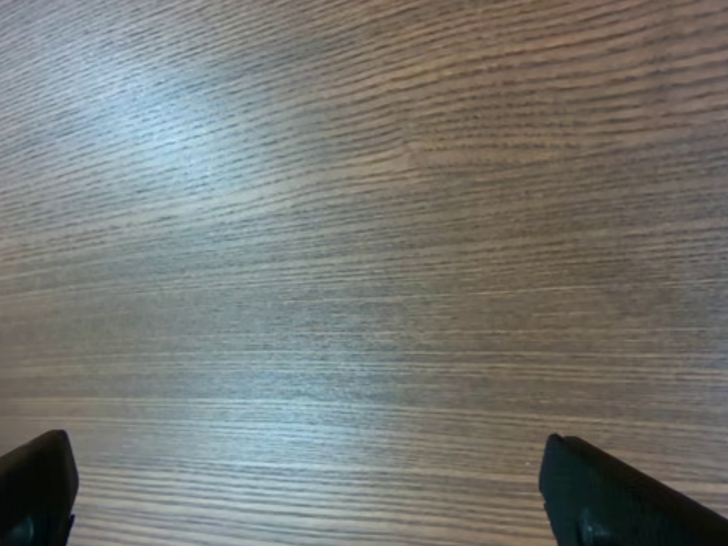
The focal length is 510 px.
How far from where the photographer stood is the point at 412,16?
0.536 ft

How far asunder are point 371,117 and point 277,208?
51mm

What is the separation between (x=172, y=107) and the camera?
197 mm

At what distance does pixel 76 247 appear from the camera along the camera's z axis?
0.23 meters

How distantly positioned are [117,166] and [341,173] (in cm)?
10.3

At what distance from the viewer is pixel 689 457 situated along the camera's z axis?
18.4 cm

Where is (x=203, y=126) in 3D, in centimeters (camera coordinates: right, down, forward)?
(-6.3, -5.8, 19.6)

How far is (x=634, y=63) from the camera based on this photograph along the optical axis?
0.15m

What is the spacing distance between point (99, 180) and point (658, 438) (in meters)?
0.24

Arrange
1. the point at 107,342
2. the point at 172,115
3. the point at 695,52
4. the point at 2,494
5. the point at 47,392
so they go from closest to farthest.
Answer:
1. the point at 2,494
2. the point at 695,52
3. the point at 172,115
4. the point at 107,342
5. the point at 47,392

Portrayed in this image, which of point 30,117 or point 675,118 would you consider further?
point 30,117

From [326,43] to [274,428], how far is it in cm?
16.5

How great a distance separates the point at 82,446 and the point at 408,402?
0.20 meters

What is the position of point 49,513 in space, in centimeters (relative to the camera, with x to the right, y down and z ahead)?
(-5.2, 4.0, 8.0)

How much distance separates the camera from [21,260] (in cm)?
24.8

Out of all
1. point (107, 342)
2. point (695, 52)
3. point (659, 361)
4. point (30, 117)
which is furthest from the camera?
point (107, 342)

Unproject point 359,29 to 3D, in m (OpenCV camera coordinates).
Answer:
(-0.002, -0.081, 0.169)

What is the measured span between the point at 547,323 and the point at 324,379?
92 mm

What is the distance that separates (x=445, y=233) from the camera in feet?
0.60

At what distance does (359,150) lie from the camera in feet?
0.60

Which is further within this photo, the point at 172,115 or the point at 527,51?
the point at 172,115

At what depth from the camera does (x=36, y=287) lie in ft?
0.82
